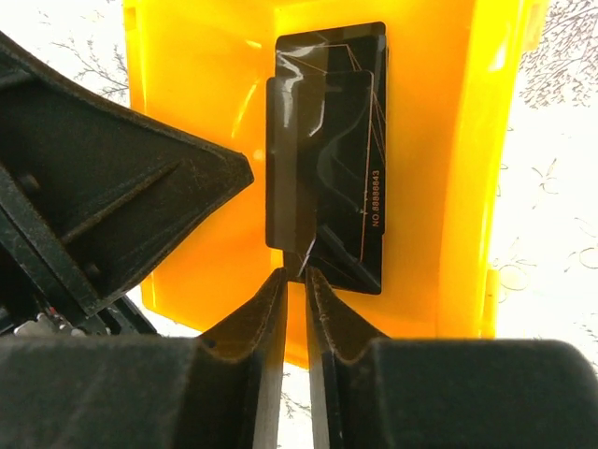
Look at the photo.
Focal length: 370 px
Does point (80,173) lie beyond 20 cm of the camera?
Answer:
No.
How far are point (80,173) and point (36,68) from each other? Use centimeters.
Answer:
Somewhere around 3 cm.
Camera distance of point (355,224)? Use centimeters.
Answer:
It's roughly 17 cm from the lens.
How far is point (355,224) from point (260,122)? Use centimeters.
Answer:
~7 cm
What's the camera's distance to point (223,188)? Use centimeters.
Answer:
15 cm or so.
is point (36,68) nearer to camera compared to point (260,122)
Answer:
Yes.
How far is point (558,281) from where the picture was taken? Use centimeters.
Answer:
The depth is 15 cm.
